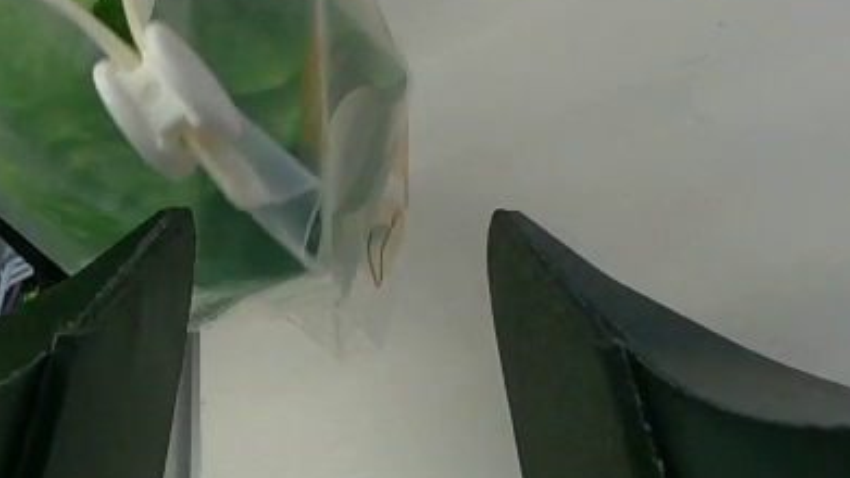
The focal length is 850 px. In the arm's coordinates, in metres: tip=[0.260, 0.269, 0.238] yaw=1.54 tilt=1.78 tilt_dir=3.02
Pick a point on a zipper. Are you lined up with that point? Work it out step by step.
Zipper: pixel (161, 107)
Spot straight below the gripper: below the picture
Error right in the picture ≈ -0.022 m
Error up in the picture ≈ 0.014 m
Picture right, in the arm's axes = (cos(yaw), sin(yaw)) = (cos(1.54), sin(1.54)) = (0.031, 1.000)
Picture up, in the arm's axes = (-sin(yaw), cos(yaw)) = (-1.000, 0.031)
Move = error right × picture right + error up × picture up = -0.022 × (0.031, 1.000) + 0.014 × (-1.000, 0.031) = (-0.015, -0.022) m
Goal = tip + move = (0.260, 0.269) + (-0.015, -0.022) = (0.245, 0.247) m
Length of the move = √((-0.015)² + (-0.022)²) = 0.027 m
Lined up (within 0.02 m)? 0.027 ≥ 0.02, so no
